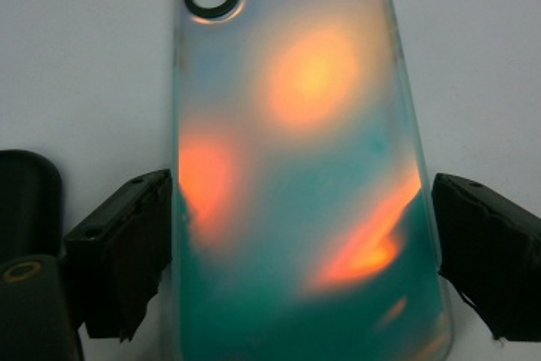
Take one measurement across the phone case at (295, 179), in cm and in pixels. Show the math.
Physical size: about 6.7 cm
Opposite edges: (177, 180), (422, 178)
Size in pixels = sqrt((422 - 177)^2 + (180 - 178)^2) = 245 px
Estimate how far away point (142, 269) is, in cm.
6.9
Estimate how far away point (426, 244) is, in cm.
8.3
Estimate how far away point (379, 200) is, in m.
0.086
